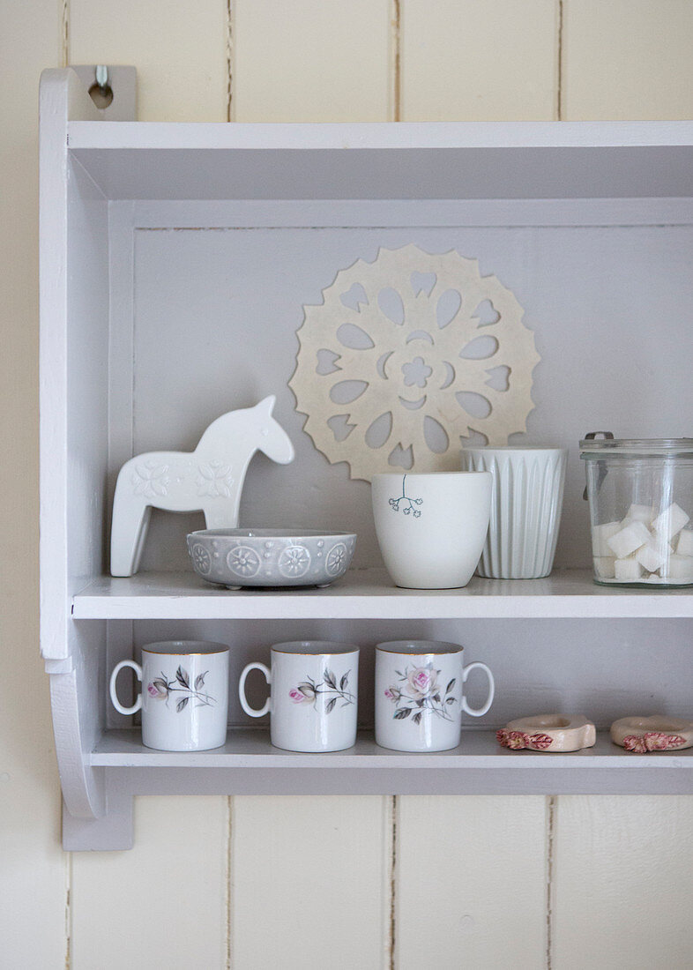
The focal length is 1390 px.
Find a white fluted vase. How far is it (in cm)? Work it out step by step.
Location: (520, 510)
Endpoints: (519, 578), (521, 447)
Size in pixels = √((521 - 519)² + (578 - 447)²) = 131 px
Real size ≈ 9.8 cm
Depth = focal length × real size / size in pixels = 1390 × 9.8 / 131 = 104.0 cm
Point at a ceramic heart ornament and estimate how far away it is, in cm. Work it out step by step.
Location: (548, 734)
Endpoints: (495, 735), (596, 731)
Size in pixels = √((596 - 495)² + (735 - 731)²) = 101 px
Real size ≈ 7.5 cm
Depth = focal length × real size / size in pixels = 1390 × 7.5 / 101 = 103.2 cm
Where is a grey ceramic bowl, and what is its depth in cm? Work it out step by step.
Location: (270, 555)
Endpoints: (190, 555), (351, 555)
Size in pixels = 351 - 190 = 161 px
Real size ≈ 11.2 cm
Depth = focal length × real size / size in pixels = 1390 × 11.2 / 161 = 96.7 cm
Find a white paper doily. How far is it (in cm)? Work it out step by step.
Location: (413, 362)
Endpoints: (296, 407), (521, 322)
Size in pixels = √((521 - 296)² + (407 - 322)²) = 241 px
Real size ≈ 19.0 cm
Depth = focal length × real size / size in pixels = 1390 × 19.0 / 241 = 109.6 cm
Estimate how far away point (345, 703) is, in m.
1.03
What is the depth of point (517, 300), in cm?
110.4
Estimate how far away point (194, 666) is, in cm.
102.5
